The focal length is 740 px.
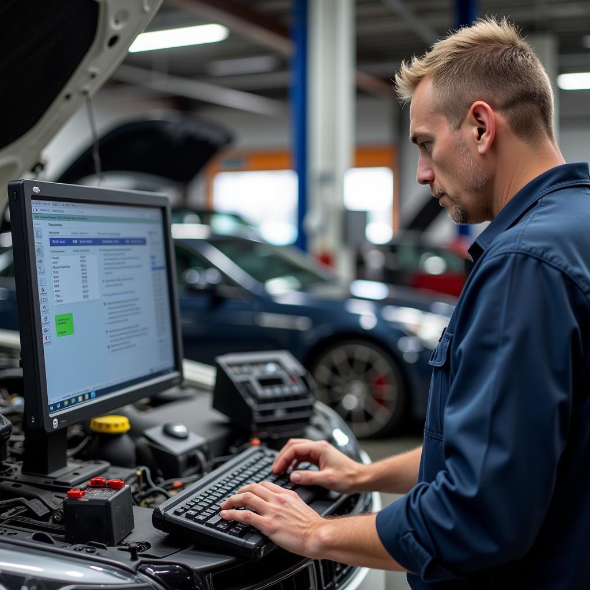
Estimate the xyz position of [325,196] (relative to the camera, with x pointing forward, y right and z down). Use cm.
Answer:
(781, 33, -105)

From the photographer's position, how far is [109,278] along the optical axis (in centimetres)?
156

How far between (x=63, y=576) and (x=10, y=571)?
0.08 m

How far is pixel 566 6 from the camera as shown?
1084 centimetres

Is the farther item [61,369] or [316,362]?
[316,362]

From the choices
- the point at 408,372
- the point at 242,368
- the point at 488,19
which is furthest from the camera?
the point at 408,372

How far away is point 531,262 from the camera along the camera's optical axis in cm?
100

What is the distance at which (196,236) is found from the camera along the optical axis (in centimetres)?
534

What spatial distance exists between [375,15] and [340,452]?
10.8 m

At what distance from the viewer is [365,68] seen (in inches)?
573

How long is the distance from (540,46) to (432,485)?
12.4m

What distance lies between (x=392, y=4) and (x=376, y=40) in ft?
9.70

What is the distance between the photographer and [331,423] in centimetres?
205

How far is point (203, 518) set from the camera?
1235mm

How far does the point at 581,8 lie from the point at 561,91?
4.42 meters

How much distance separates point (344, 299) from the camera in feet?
16.6

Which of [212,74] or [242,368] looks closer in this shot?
[242,368]

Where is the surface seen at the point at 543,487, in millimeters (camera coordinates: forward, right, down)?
(963, 325, 252)

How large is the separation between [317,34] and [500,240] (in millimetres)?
7291

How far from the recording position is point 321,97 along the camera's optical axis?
7.89m

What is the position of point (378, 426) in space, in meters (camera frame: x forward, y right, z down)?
(4.82, 0.55, 0.86)

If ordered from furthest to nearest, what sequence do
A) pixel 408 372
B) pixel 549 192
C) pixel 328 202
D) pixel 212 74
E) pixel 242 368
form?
pixel 212 74, pixel 328 202, pixel 408 372, pixel 242 368, pixel 549 192

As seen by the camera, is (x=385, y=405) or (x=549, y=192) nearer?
(x=549, y=192)
